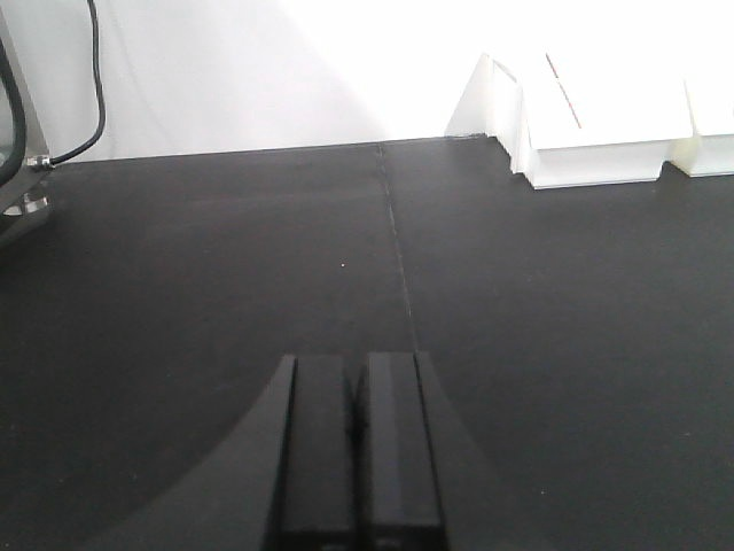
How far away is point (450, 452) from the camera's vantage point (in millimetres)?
87

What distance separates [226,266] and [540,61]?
385 millimetres

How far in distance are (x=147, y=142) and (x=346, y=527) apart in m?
0.783

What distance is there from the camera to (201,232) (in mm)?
570

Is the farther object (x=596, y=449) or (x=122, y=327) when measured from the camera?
(x=122, y=327)

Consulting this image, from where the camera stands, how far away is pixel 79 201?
0.666m

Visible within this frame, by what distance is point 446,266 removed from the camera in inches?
18.76

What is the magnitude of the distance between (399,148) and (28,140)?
433 millimetres

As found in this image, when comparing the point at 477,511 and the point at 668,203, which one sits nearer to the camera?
the point at 477,511

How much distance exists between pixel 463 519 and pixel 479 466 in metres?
0.012

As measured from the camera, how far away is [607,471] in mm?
291

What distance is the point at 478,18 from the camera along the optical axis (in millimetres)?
727

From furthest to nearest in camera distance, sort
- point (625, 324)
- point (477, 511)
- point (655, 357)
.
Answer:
point (625, 324) > point (655, 357) > point (477, 511)

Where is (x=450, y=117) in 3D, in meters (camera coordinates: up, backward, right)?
(0.182, -0.776, 0.131)

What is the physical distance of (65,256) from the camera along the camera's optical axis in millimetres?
546

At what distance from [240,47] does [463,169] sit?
326 mm

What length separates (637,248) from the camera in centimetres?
48.2

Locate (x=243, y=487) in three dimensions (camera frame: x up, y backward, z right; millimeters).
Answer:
(-32, -76, -15)

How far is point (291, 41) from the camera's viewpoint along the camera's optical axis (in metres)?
0.728

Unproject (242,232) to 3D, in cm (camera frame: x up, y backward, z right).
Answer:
(1.8, -56.3, -11.1)

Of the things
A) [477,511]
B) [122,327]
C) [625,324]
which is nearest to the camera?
[477,511]

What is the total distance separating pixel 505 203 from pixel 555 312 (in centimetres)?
18.9

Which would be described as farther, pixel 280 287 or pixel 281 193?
pixel 281 193
